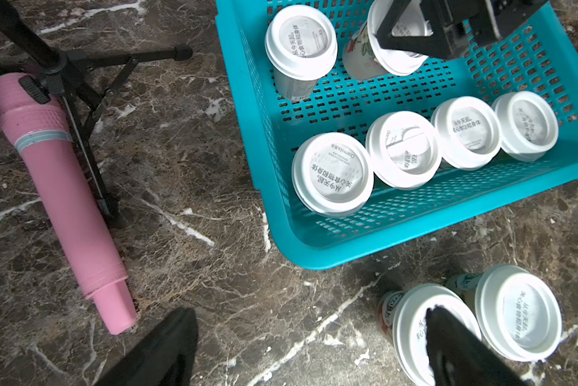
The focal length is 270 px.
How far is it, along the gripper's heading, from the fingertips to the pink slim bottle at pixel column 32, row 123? around 0.156m
